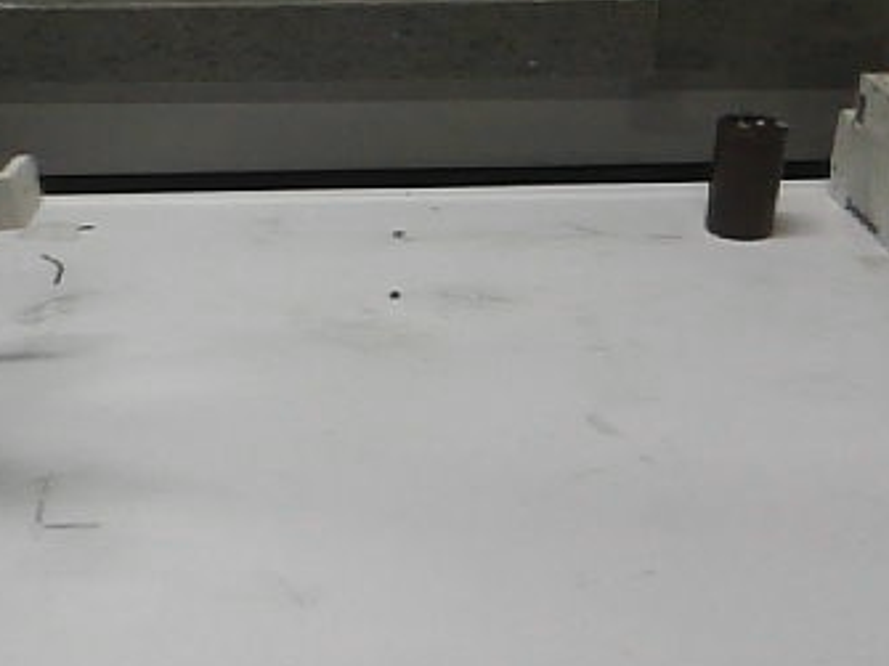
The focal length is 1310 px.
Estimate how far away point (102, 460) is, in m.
0.436
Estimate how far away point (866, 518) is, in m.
0.401
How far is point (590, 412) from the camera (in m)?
0.460
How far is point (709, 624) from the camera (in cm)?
35.7
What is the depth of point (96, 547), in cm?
39.4
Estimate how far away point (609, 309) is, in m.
0.534
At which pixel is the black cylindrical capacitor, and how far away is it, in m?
(752, 160), 0.573 m
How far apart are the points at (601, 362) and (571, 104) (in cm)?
19.8
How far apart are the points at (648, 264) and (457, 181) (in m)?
0.125
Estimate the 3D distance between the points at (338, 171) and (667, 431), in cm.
27.1
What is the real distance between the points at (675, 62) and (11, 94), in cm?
32.1
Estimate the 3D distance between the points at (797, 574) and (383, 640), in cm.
12.4
